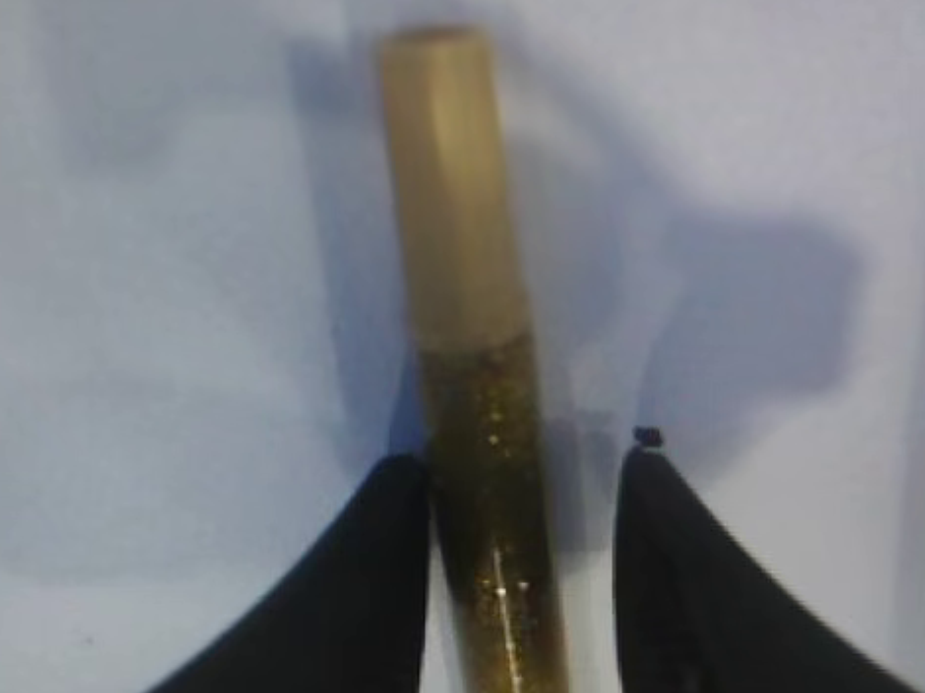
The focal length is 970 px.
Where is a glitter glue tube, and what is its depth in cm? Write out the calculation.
Position in the image: (459, 254)
Edges: (425, 409), (538, 395)
Span in pixels = √((538 - 425)² + (409 - 395)²) = 114 px
Actual span ≈ 1.3 cm
Depth = focal length × actual span / span in pixels = 970 × 1.3 / 114 = 11.1 cm
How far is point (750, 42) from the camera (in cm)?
10.4
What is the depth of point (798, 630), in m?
0.080
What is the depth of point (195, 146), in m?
0.103
